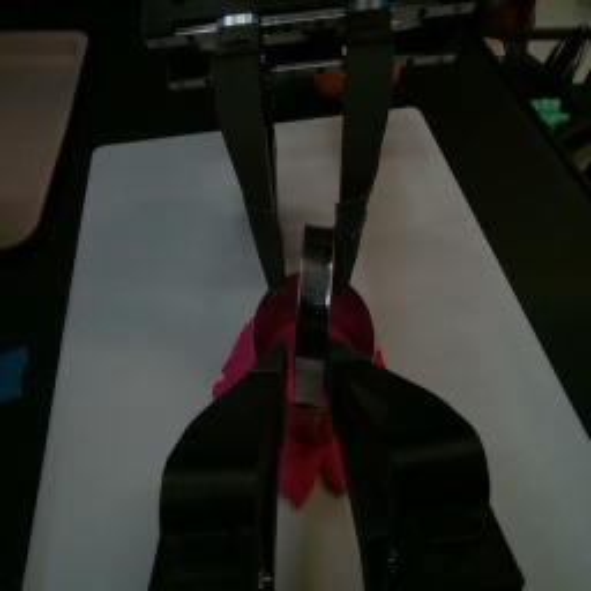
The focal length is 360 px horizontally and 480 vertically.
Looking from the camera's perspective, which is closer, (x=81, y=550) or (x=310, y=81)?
(x=81, y=550)

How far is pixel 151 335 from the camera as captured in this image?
0.219 meters

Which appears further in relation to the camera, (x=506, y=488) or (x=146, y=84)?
(x=146, y=84)

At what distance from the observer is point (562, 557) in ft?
0.574

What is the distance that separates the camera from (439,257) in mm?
258

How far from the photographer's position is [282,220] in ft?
0.870

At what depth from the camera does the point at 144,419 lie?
0.641 feet

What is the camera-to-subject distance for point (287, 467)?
0.588ft

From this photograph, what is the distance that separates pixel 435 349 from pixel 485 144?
7.09 inches

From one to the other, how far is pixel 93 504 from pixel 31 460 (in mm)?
41

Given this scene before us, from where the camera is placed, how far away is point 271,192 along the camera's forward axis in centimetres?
16.4

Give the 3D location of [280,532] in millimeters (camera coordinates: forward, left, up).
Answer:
(173, 8, -84)

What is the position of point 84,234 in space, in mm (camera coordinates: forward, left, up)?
(252, 151, 35)

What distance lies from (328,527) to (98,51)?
399 mm

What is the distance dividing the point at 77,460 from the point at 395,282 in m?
0.203

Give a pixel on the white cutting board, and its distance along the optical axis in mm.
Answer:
(158, 278), 239 mm

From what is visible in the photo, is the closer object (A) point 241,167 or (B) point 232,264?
(A) point 241,167

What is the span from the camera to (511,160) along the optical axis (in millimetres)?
311
